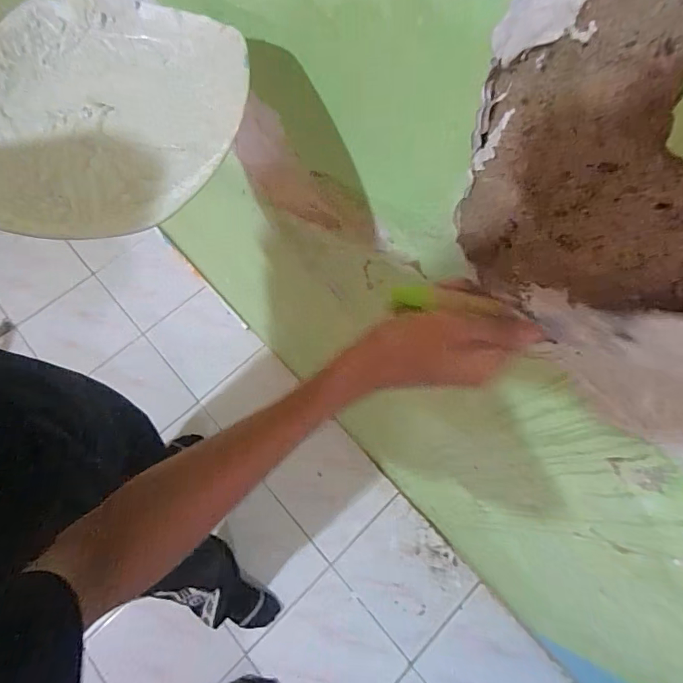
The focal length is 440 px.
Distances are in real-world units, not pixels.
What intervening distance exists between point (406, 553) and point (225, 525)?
0.504 m

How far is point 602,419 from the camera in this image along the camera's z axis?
1.375ft

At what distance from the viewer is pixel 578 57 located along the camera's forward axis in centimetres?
23.4

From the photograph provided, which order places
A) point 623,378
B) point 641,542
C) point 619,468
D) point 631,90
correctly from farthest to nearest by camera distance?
point 641,542, point 619,468, point 623,378, point 631,90

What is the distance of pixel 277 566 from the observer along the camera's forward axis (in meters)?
1.220

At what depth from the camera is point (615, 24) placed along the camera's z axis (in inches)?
8.36

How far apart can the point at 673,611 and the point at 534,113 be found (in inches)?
24.25

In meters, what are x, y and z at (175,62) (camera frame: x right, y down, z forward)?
(-0.142, -0.237, 0.345)

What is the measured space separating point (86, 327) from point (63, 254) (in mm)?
290

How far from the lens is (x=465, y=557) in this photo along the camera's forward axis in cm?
127.8

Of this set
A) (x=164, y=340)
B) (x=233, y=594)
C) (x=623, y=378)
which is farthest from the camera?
(x=164, y=340)

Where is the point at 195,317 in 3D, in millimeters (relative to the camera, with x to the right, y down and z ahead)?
(-497, -85, 1430)

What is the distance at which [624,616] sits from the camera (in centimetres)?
70.3

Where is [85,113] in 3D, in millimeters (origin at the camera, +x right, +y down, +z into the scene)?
(-207, -184, 324)

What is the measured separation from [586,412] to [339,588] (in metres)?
1.020

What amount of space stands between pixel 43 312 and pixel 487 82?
5.023 ft

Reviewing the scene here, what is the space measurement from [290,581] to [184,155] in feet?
3.926

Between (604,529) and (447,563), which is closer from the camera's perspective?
(604,529)

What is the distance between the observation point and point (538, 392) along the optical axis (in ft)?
1.510

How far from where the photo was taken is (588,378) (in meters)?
0.394

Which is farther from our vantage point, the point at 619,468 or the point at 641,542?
the point at 641,542

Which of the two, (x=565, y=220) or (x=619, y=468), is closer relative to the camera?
(x=565, y=220)

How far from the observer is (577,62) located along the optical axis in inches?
9.35
